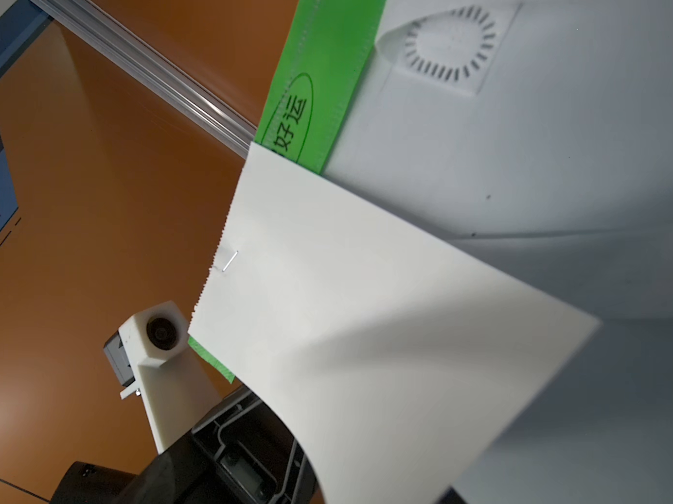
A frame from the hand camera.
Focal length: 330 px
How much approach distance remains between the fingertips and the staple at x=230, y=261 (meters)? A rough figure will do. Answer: 0.07
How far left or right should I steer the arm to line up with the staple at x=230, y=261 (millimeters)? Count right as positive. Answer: -26
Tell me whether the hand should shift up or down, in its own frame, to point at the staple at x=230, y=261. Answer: up
